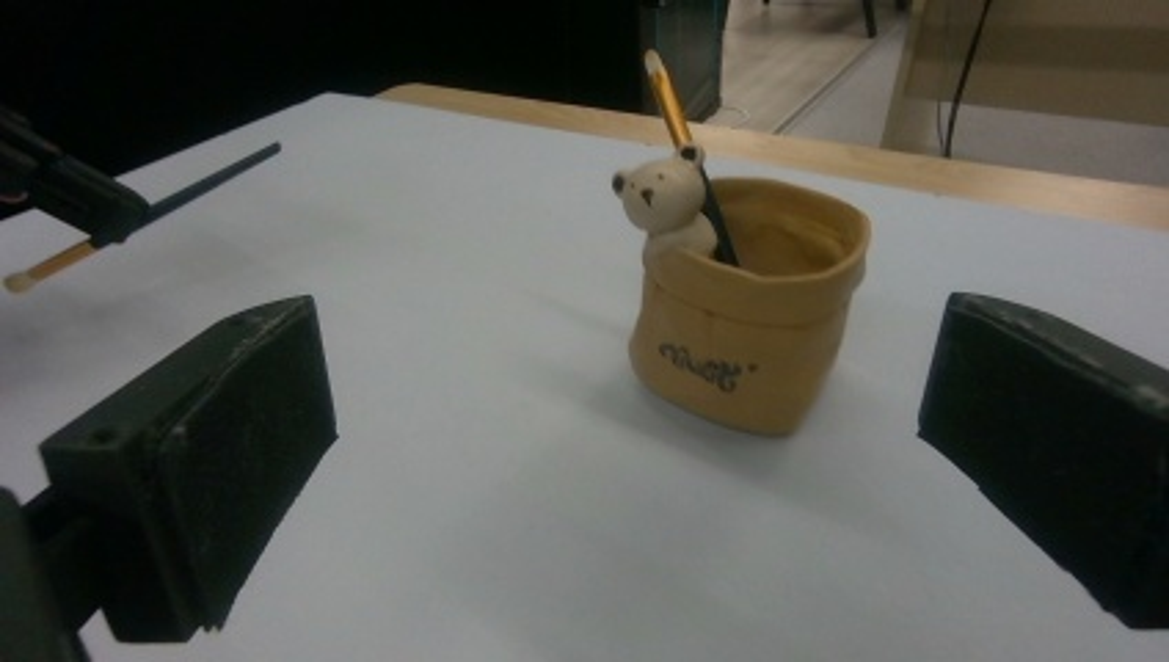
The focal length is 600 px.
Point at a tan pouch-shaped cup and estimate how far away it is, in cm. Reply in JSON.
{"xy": [737, 337], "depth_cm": 20.8}
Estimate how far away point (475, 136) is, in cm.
51.0
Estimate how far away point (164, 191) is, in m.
0.479
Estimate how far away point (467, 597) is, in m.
0.198
